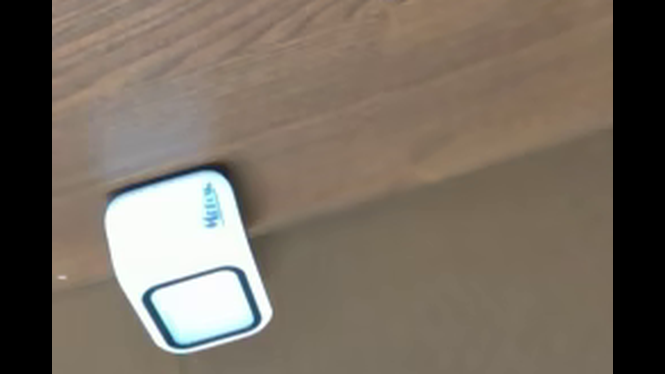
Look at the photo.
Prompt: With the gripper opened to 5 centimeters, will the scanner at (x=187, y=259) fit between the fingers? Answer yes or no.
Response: no

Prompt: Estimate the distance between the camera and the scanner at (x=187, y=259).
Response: 48.0 centimeters

